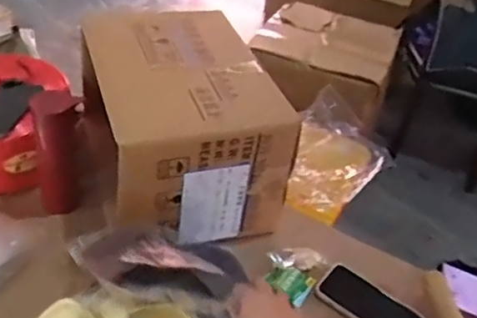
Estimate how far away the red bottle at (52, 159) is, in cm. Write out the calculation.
Opposite edges: (56, 90), (56, 214)
Physical size ≈ 20.6 cm
Apparent size = 214 − 90 = 124 px
Focal length ≈ 580 px
Depth = focal length × physical size ÷ apparent size = 580 × 20.6 ÷ 124 = 96.4 cm
